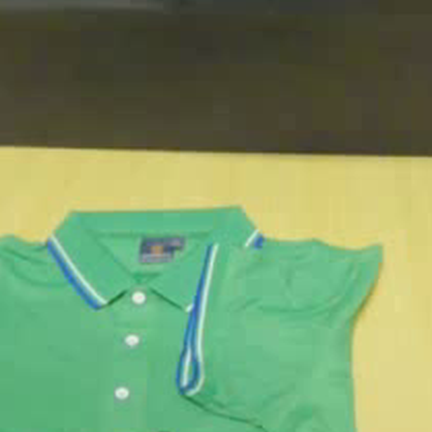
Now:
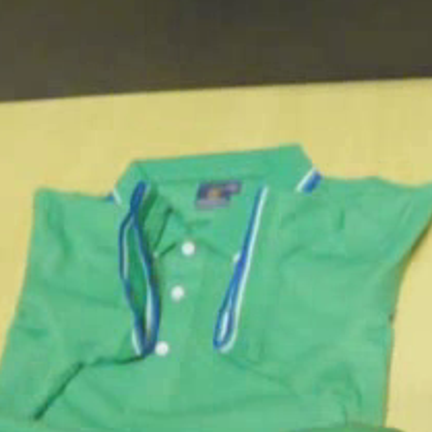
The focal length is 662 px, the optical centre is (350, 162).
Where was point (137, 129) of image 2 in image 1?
[67, 182]
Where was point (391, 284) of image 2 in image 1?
[346, 335]
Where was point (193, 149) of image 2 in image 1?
[131, 205]
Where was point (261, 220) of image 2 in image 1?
[212, 273]
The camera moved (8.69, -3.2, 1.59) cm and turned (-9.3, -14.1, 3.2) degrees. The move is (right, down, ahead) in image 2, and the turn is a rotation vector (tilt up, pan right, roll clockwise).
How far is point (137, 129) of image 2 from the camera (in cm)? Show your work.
Same point in image 1: (67, 182)
Lens distortion: too large to triangulate
Depth by eye ≈ 62.5 cm
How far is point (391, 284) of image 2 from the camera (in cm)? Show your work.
Same point in image 1: (346, 335)
Lens distortion: too large to triangulate
Depth by eye ≈ 44.1 cm
